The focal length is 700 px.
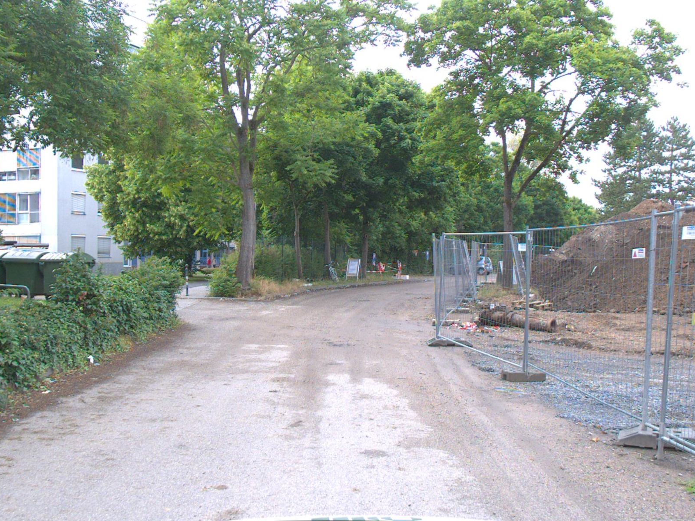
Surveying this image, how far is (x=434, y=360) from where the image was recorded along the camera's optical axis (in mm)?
10886

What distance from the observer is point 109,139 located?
12415 millimetres

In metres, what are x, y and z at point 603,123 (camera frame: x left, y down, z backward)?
(-8.33, -4.24, -22.98)

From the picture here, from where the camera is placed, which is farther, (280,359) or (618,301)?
(618,301)

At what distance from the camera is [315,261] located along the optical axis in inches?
1414

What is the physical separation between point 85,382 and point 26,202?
49.5 m

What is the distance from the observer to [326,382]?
8814 mm

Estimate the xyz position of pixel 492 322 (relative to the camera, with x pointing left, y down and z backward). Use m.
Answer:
(-3.42, 1.39, -16.62)

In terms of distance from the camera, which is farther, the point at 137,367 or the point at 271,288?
the point at 271,288

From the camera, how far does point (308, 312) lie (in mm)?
18977

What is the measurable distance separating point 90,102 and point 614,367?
28.3 feet

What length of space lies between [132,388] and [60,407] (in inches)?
48.1

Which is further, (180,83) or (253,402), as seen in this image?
(180,83)

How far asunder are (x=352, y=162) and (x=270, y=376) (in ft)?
80.3

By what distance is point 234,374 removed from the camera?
913cm

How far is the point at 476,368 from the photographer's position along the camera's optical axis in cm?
1021

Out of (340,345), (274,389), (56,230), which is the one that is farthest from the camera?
(56,230)

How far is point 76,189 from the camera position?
52.1 m

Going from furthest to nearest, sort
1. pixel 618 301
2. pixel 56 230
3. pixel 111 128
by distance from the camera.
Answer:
1. pixel 56 230
2. pixel 618 301
3. pixel 111 128

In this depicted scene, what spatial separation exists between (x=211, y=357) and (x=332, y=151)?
1803cm

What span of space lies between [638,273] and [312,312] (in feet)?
32.5

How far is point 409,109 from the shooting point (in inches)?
1393

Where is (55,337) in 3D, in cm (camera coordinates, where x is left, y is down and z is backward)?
(366, 92, -872)
